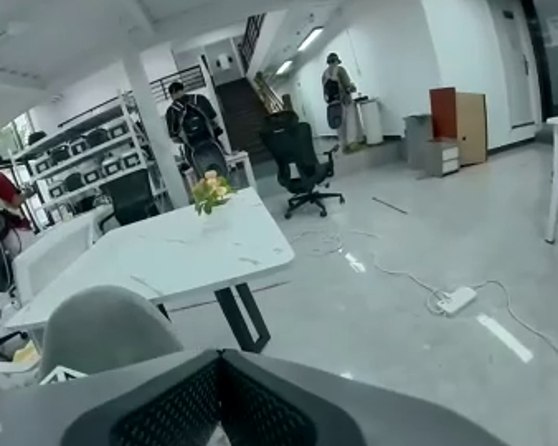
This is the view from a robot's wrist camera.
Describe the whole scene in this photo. This is a bright indoor workspace with a white marbled table holding a small bunch of flowers, and black office chairs nearby. People wearing gear on their backs stand further away, near shelves on the left and a staircase in the background. A white power strip and its cables lie on the glossy grey floor to the right.
For this photo, is the point at x=435, y=389 or the point at x=149, y=37 closer to the camera? the point at x=435, y=389
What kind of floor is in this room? A shiny, pale grey floor
Please tell me the depth of the point at x=56, y=321 as seen from the camera. [cm] A rough figure will do. Spell it out. thirty-four centimetres
Camera-to-chair near x=98, y=322 range (cm)? A rough figure will do. Spell it out. thirty-five centimetres
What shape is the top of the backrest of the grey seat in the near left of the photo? It is rounded, like a smooth dome.
